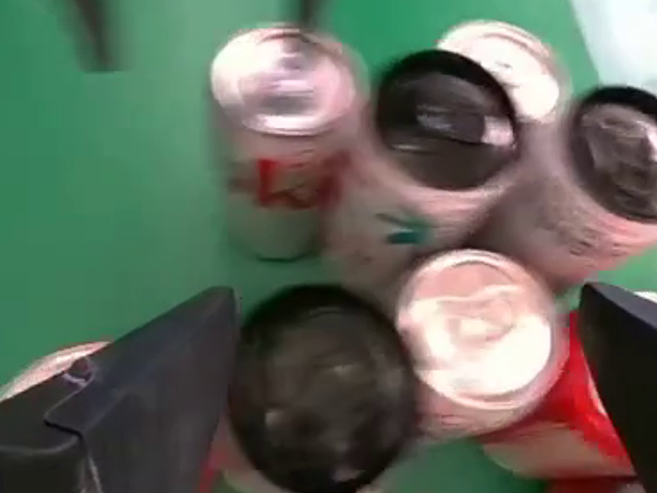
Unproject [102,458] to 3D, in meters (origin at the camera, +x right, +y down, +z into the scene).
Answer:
(-0.024, 0.023, 0.065)

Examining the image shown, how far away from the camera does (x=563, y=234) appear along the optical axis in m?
0.201

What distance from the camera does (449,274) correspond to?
202mm

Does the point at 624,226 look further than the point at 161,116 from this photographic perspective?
No

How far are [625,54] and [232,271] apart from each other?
0.336m

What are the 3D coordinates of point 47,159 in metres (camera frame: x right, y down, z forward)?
(-0.159, -0.050, 0.336)

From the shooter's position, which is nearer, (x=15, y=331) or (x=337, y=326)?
(x=337, y=326)

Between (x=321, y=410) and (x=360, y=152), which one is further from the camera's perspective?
(x=360, y=152)

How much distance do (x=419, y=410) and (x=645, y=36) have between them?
0.413m

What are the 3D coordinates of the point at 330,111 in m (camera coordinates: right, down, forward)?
(0.001, -0.053, 0.224)

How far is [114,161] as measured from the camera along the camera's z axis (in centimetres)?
34.1

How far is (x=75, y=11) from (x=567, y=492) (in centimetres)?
27.3

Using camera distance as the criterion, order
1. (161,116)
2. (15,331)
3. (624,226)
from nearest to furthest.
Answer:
1. (624,226)
2. (15,331)
3. (161,116)

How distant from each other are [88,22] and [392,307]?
12.6 cm

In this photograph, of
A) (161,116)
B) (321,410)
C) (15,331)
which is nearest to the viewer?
(321,410)

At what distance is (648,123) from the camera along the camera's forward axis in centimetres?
19.8

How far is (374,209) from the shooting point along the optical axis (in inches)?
7.94

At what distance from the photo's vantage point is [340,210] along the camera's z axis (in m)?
0.229

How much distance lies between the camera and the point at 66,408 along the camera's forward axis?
0.216 ft

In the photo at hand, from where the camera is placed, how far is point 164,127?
35.2 centimetres

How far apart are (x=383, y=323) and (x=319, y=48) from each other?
0.417ft

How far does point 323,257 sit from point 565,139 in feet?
0.543

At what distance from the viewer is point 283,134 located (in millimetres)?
221
